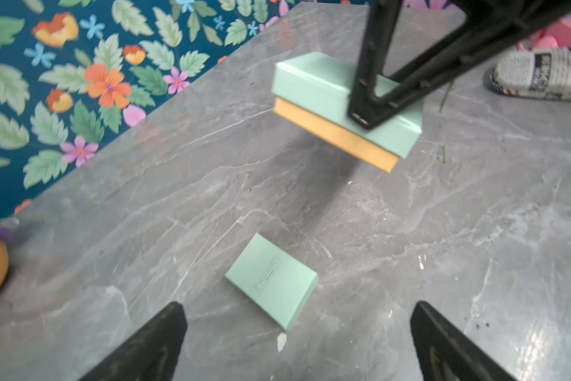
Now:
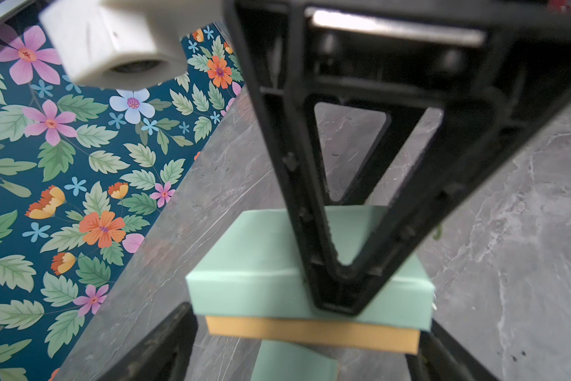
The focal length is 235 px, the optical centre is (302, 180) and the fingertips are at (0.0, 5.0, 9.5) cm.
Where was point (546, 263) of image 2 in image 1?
[537, 266]
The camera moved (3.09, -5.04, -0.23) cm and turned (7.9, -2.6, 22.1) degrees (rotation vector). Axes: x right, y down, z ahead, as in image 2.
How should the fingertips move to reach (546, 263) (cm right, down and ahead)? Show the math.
Match in image 1: (537, 266)
Lens distortion: small
Without the rotation = (537, 266) rotated by (-7.9, 2.6, -22.1) degrees = (591, 201)
Shift in y = 201 - 263 = -62 px
Pixels from centre = 201 - 180 = 21 px
Depth = (focal length * move down - pixels from centre * move ahead) / shift = (235 * (-5.04) - 21 * (-0.23)) / (-62) = (-1184.4 - (-4.83)) / (-62) = -1179.57 / (-62) = 19.0 cm
Right of the camera ≈ 19.8 cm
Down from the camera ≈ 6.3 cm
From the fingertips = (right, down, depth) - fingertips = (19.8, 6.3, 19.0) - (0.0, 5.0, 9.5) = (19.8, 1.3, 9.5) cm
Between the fingers? no
